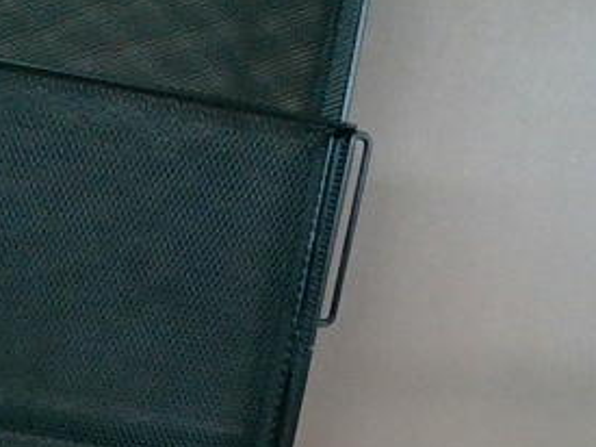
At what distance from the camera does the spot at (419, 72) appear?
20.8 inches
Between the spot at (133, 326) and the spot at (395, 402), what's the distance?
6.9 inches
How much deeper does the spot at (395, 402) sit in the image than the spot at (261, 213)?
4.2 inches
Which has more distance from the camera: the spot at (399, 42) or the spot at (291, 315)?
the spot at (399, 42)
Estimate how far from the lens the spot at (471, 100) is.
21.0 inches
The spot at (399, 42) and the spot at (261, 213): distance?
6.2 inches
